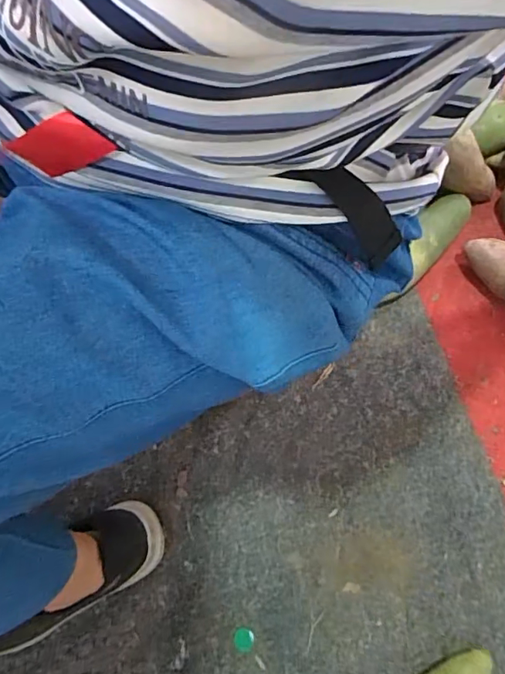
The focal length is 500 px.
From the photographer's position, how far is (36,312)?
0.192m

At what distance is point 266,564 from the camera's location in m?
0.535

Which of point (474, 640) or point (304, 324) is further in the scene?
point (474, 640)

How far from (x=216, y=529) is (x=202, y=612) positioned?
8.2 cm

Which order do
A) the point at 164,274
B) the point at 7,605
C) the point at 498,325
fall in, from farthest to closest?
the point at 498,325, the point at 7,605, the point at 164,274

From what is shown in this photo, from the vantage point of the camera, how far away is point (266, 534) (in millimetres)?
547

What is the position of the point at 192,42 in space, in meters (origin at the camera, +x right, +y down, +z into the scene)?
(-0.017, -0.085, 0.143)

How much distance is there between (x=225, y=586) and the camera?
52.5 cm

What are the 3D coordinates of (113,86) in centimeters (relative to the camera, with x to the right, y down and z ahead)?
(-5.2, -9.4, 18.6)

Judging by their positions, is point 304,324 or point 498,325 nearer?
point 304,324

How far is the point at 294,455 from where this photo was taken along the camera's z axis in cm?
57.9

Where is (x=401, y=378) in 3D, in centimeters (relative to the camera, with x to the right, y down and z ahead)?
(18.4, 5.1, 61.3)

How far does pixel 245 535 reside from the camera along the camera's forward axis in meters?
0.545

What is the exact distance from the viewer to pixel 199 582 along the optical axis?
526 mm

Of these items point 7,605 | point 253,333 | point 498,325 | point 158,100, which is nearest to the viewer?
point 158,100

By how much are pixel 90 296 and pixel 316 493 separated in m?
0.429

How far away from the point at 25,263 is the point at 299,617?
0.479 meters

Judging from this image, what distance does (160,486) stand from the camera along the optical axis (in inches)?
22.17

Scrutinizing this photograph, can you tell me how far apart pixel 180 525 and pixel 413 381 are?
1.062 ft

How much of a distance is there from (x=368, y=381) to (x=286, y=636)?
294 mm

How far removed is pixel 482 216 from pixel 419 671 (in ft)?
1.896

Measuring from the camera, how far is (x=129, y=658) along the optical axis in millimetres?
499

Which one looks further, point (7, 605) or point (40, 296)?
point (7, 605)
